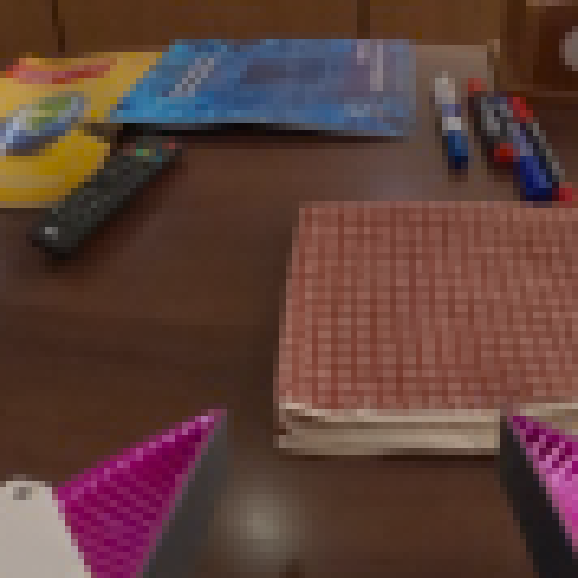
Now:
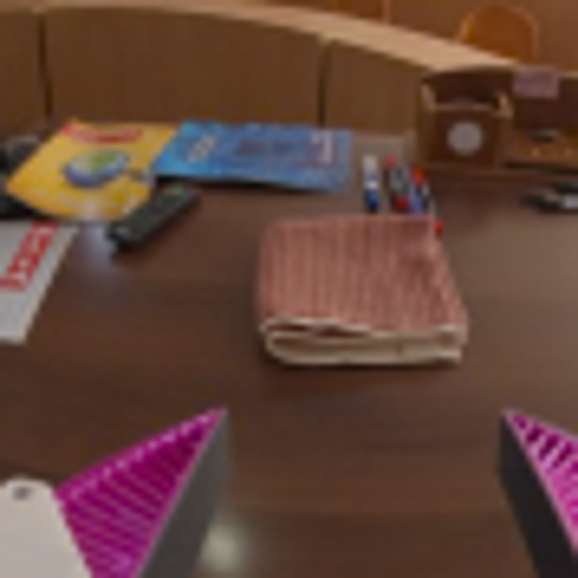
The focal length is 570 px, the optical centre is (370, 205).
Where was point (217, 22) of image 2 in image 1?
out of view
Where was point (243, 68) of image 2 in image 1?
out of view
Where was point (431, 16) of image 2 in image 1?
out of view
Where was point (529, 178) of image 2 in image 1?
out of view
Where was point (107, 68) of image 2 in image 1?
out of view
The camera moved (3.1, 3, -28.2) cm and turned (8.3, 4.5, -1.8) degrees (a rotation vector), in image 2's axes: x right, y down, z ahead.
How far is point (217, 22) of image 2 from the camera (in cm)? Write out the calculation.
Same point in image 1: out of view, so can't triangulate
Depth ~ 229.8 cm
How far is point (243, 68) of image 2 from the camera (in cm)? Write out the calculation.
Same point in image 1: out of view, so can't triangulate
Depth ~ 233.0 cm
